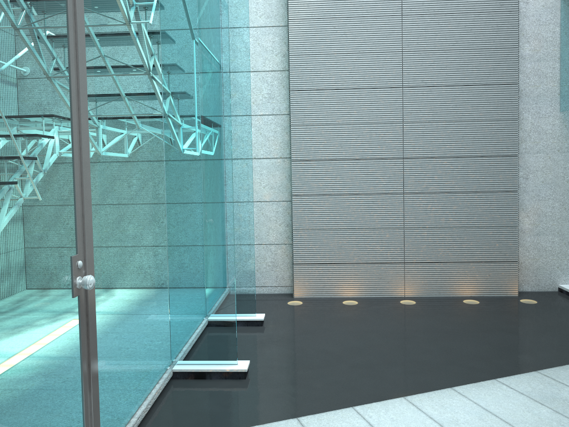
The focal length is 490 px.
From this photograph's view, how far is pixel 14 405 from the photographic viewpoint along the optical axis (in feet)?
4.39

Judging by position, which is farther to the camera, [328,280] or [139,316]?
[328,280]

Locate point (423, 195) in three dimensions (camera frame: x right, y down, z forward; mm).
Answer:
(1226, -9, 4354)

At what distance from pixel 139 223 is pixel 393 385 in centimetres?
156

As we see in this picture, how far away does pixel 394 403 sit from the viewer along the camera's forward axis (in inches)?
89.3

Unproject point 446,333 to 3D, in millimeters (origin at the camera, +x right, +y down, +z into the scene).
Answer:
(1123, 948, 3414)

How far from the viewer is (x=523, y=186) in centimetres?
449

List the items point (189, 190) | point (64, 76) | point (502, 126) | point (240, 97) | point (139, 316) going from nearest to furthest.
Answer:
point (64, 76) < point (139, 316) < point (189, 190) < point (240, 97) < point (502, 126)

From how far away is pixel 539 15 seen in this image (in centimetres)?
441

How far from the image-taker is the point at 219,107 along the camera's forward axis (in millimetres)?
2704

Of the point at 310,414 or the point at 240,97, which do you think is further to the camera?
the point at 240,97

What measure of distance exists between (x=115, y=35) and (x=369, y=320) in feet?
8.84

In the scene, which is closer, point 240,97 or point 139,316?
point 139,316

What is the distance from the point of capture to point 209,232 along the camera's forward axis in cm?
274

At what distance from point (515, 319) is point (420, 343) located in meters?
0.98

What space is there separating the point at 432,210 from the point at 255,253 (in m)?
1.66

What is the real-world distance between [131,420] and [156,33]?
1920mm

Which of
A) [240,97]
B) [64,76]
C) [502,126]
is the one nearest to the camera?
[64,76]

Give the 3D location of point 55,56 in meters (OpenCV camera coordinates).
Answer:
(-0.74, -0.45, 1.59)

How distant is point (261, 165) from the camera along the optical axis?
4.60m

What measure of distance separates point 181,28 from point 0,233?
5.72ft

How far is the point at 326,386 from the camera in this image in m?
2.61

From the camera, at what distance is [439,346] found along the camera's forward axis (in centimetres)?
317
